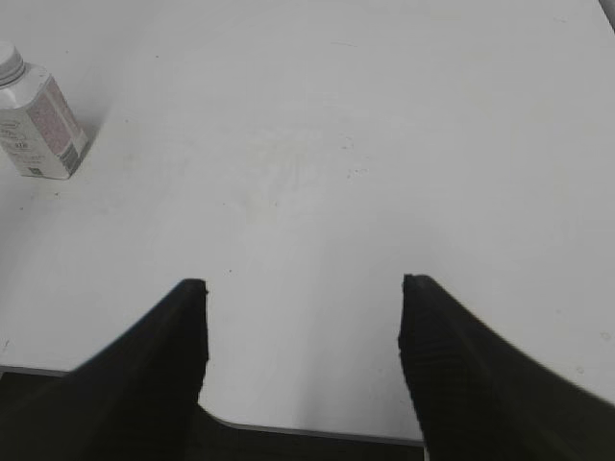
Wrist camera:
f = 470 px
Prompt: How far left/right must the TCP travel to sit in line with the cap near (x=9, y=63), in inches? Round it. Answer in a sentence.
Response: The TCP must translate sideways to align with the cap near (x=9, y=63), by 9 in left.

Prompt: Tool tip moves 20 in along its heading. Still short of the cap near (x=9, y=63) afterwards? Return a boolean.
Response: False

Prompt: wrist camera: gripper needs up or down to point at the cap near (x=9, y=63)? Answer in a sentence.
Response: To point right at the cap near (x=9, y=63), the image-frame shift for the gripper is up.

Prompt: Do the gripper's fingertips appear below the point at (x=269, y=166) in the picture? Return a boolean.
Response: True.

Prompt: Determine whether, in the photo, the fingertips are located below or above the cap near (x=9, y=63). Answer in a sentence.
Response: The fingertips appear below the cap near (x=9, y=63) in the photo.

